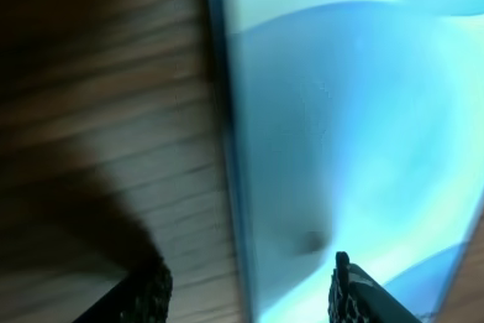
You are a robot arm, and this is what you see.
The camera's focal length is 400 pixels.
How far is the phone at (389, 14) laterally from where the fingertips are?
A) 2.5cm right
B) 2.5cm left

A) 2.5cm right

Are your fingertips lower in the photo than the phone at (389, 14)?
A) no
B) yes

B) yes

